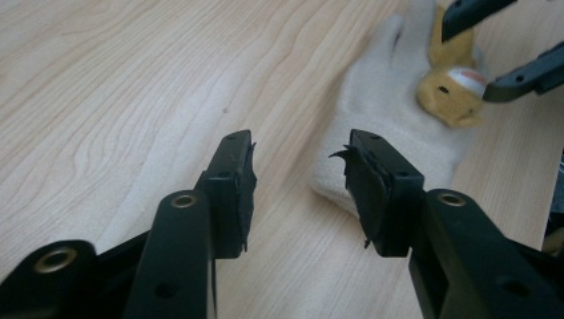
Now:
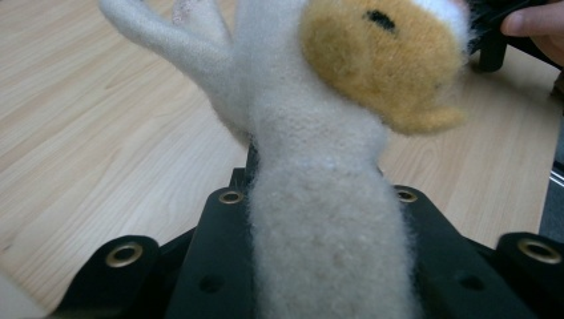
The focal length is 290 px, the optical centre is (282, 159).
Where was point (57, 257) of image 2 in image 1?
out of view
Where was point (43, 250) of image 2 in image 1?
out of view
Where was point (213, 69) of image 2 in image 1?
moved
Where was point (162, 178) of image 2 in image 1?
[68, 118]
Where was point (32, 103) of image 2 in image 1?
out of view
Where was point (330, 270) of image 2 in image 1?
out of view
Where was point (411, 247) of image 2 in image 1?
moved
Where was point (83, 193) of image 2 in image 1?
out of view
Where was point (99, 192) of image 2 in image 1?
out of view
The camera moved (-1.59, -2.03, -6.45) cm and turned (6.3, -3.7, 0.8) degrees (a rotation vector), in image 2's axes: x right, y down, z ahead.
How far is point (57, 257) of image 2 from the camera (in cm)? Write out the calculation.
In image 1: out of view, so can't triangulate
Depth by eye ≈ 21.2 cm
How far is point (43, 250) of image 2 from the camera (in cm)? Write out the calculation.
In image 1: out of view, so can't triangulate
Depth by eye ≈ 21.3 cm
